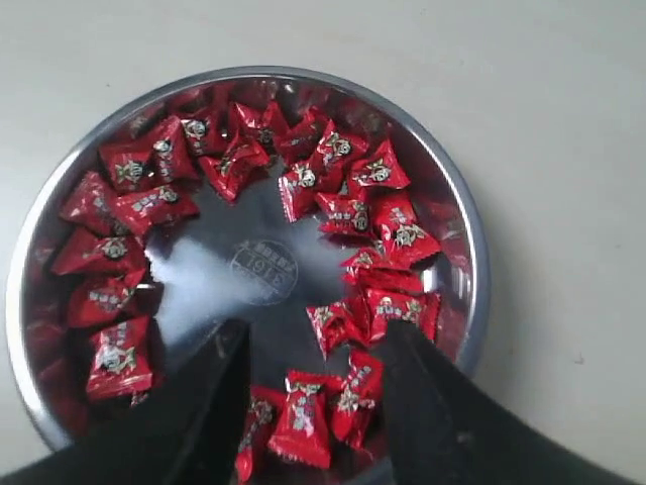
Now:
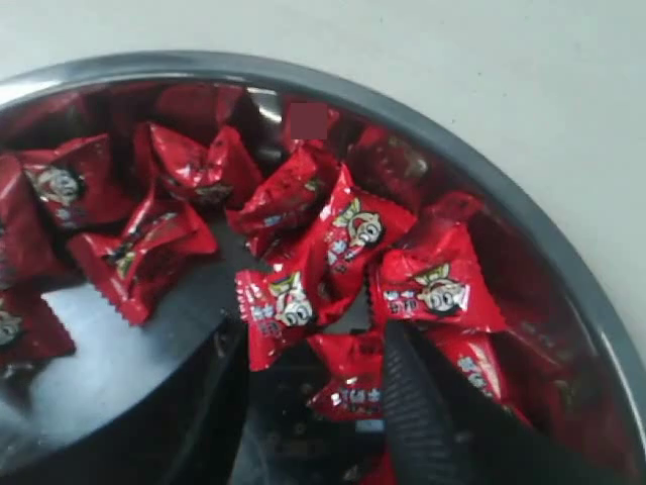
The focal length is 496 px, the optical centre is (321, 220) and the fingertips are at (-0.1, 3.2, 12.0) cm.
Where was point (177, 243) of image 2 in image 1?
[249, 157]
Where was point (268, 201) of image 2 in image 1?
[293, 133]
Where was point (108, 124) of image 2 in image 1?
[215, 103]
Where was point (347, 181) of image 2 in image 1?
[332, 125]
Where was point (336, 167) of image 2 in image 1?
[326, 120]
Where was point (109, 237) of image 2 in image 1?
[216, 159]
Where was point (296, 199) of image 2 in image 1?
[306, 133]
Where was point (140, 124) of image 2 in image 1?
[230, 102]
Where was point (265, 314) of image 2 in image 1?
[293, 185]
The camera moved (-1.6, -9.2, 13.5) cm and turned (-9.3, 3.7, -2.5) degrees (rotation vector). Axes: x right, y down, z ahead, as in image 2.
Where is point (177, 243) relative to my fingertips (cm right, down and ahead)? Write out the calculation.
Match in image 1: (249, 157)
Lens distortion: small
With the camera's turn undone = (249, 157) rotated by (9.3, -3.7, 2.5) degrees = (217, 67)
Shift in y = 67 − 243 = -176 px
Pixels from centre = 67 − 220 = -153 px
Depth = (focal length × move down − pixels from centre × move ahead) / shift = (496 × (-9.2) − (-153) × 13.5) / (-176) = (-4563.2 − (-2065.5)) / (-176) = -2497.7 / (-176) = 14.2 cm
Right of the camera = (x − centre x) × depth / focal length = (177 − 321) × 14.2 / 496 = -4.1 cm
Down from the camera = (y − centre y) × depth / focal length = (243 − 220) × 14.2 / 496 = 0.7 cm
From the fingertips = (right, down, depth) − fingertips = (-4.1, 0.7, 14.2) − (-0.1, 3.2, 12.0) = (-4.0, -2.5, 2.2) cm
Is that point where the fingertips would close? no
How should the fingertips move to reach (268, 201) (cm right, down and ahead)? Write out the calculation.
Match in image 1: (293, 133)
Lens distortion: small
With the camera's turn undone = (293, 133) rotated by (9.3, -3.7, 2.5) degrees = (265, 44)
Shift in y = 44 − 201 = -157 px
Pixels from centre = 44 − 220 = -176 px
Depth = (focal length × move down − pixels from centre × move ahead) / shift = (496 × (-9.2) − (-176) × 13.5) / (-157) = (-4563.2 − (-2376)) / (-157) = -2187.2 / (-157) = 13.9 cm
Right of the camera = (x − centre x) × depth / focal length = (268 − 321) × 13.9 / 496 = -1.5 cm
Down from the camera = (y − centre y) × depth / focal length = (201 − 220) × 13.9 / 496 = -0.5 cm
From the fingertips = (right, down, depth) − fingertips = (-1.5, -0.5, 13.9) − (-0.1, 3.2, 12.0) = (-1.4, -3.7, 1.9) cm
Is that point where the fingertips would close? no
